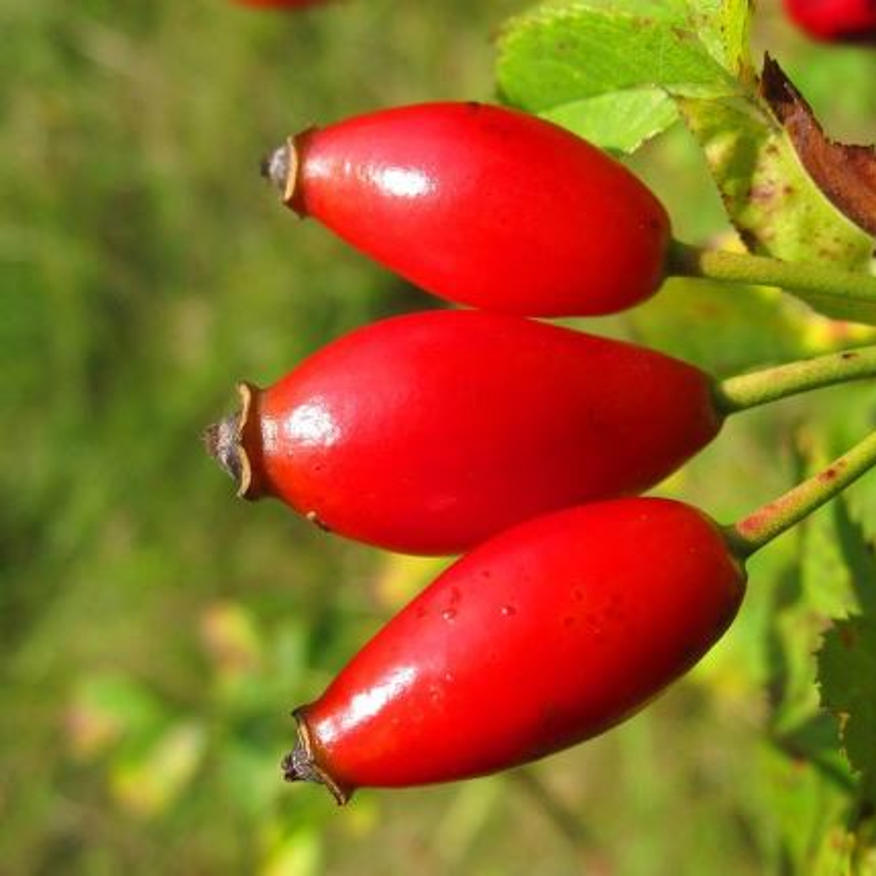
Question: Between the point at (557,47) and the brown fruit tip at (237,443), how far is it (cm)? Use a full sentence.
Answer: The real-world distance between the brown fruit tip at (237,443) and the point at (557,47) is approximately 2.8 centimetres.

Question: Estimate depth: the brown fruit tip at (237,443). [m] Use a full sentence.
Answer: From the viewpoint of this photo, the brown fruit tip at (237,443) is 0.094 metres away.

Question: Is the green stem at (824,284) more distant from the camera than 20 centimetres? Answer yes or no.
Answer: No.

